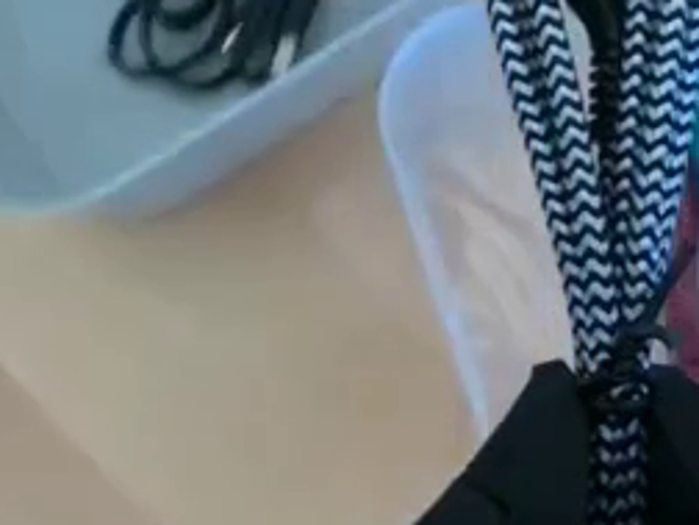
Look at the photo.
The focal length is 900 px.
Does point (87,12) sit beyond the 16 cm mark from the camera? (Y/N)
Y
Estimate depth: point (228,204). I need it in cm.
Approximately 29 cm
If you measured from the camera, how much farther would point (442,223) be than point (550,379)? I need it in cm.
Approximately 19 cm
